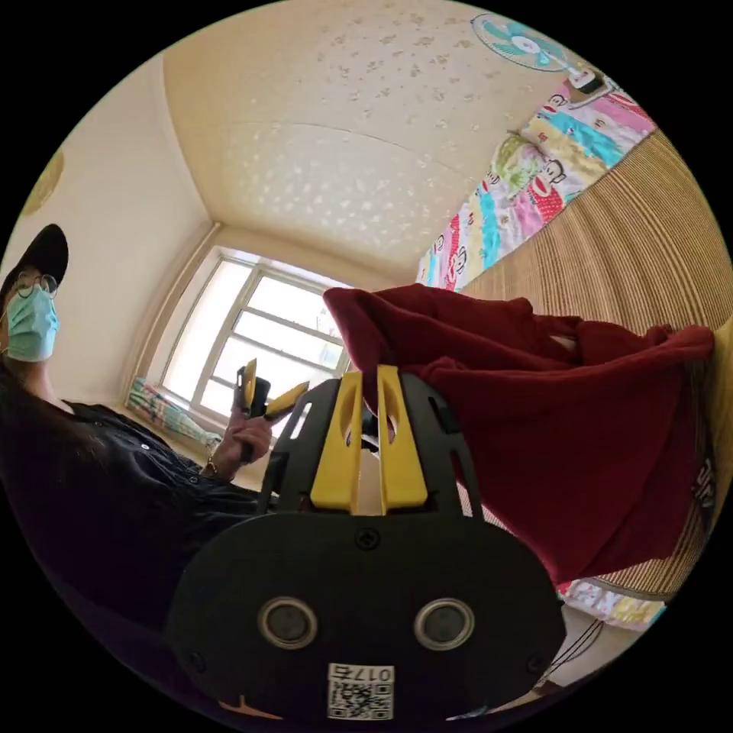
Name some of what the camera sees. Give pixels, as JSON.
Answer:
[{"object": "red long sleeve", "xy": [581, 428]}]

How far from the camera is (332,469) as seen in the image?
69 mm

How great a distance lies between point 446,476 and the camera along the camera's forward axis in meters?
0.07

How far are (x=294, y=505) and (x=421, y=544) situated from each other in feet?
0.13

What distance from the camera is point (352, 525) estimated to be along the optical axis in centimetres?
4.7

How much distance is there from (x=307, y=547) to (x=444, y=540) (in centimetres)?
3.4

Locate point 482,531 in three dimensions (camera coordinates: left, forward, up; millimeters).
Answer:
(-31, 43, -41)

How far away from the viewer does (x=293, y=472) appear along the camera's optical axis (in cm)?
6.7

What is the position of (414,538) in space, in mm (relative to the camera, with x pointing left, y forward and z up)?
(-13, 44, -41)

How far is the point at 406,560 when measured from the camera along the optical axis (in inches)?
1.56

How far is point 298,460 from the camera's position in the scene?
0.07 m

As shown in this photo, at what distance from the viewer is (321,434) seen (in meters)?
0.08

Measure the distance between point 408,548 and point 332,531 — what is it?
0.02 metres

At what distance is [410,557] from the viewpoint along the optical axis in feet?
0.13

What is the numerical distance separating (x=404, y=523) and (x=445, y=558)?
0.047 feet
